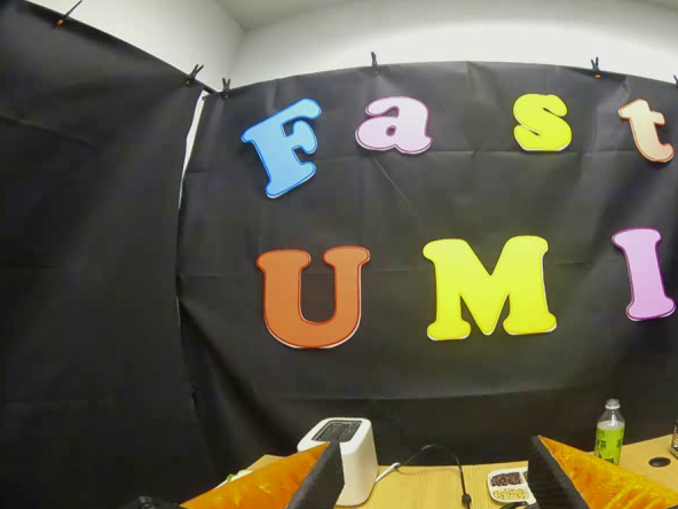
From the viewpoint of this photo, the spot at column 362, row 135 is 1.077 metres away.
The distance separating the spot at column 206, row 259 and the spot at column 310, row 357 is roughly 0.438 metres.
Of the spot at column 506, row 443 and the spot at column 570, row 28, the one in front from the camera's view is the spot at column 506, row 443.
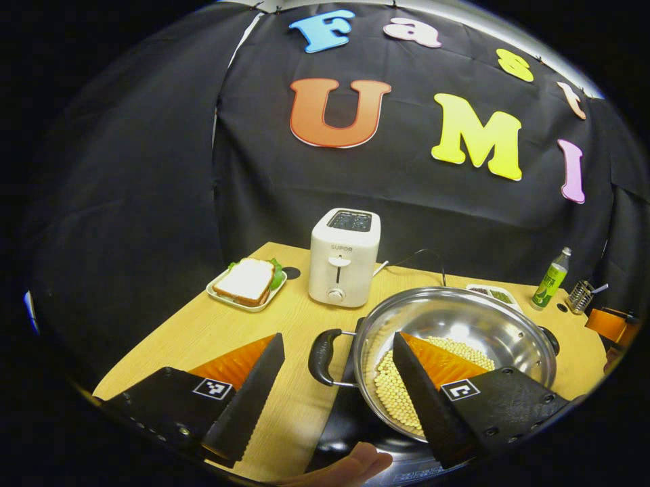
From the viewpoint of this photo, the spot at column 222, row 167 is 0.588 metres away.
The distance separating the spot at column 247, row 124 and the spot at column 385, row 93 is roughly 0.440 metres.
Of the spot at column 385, row 93 and the spot at column 342, row 403, the one in front from the camera's view is the spot at column 342, row 403.
